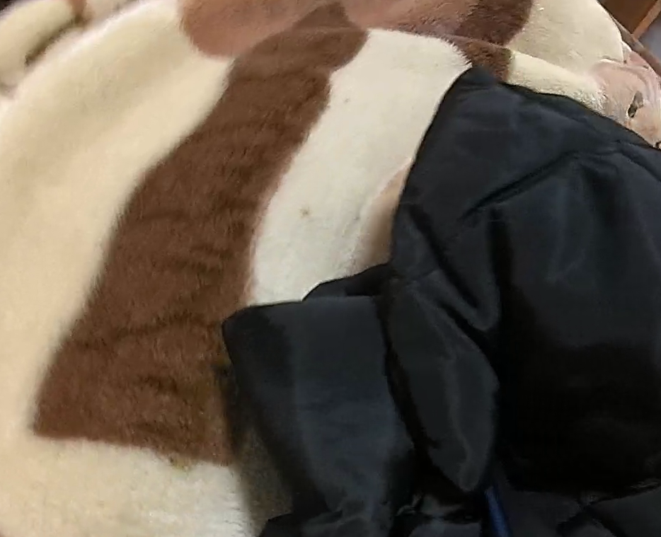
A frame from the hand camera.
### Work out how far the spot at [341, 440] is from the camera's viewpoint.
(A) 1.3 cm (B) 9.3 cm (C) 4.9 cm (D) 2.5 cm
B

### Can you tell if the spot at [510, 325] is more than 4 cm away from the camera?
(A) No (B) Yes
B

### camera to the spot at [128, 527] distance pls
(A) 18.4 cm (B) 13.0 cm (C) 9.2 cm
C

### the depth at the spot at [465, 460]?
(A) 17.6 cm (B) 12.5 cm (C) 8.9 cm (D) 24.7 cm
C

### Work out how far the spot at [32, 448] is from the camera's viewpoint.
(A) 5.0 cm (B) 9.7 cm (C) 18.8 cm
B

### At what distance from the camera does the spot at [64, 492] appear?
(A) 5.8 cm (B) 9.2 cm (C) 3.7 cm (D) 14.6 cm
B

### The spot at [658, 422] to the spot at [510, 325], how far?
(A) 4.9 cm (B) 9.8 cm
A

